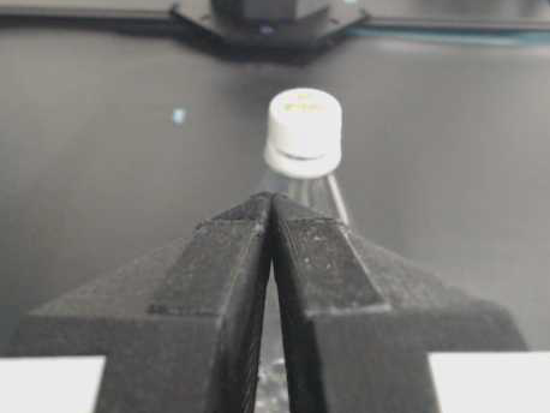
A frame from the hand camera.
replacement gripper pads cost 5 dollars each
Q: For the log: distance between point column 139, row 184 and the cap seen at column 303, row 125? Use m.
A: 0.278 meters
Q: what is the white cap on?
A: the white cap is on top of a clear bottle.
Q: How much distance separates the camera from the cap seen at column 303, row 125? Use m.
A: 0.300 meters
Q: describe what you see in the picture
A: a black two-fingered gripper is in front of a clear bottle with a white cap, with a dark surface behind it.
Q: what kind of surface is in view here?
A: a dark, smooth surface
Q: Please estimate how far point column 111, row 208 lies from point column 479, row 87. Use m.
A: 0.353 meters
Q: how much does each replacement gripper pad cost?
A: 5 dollars
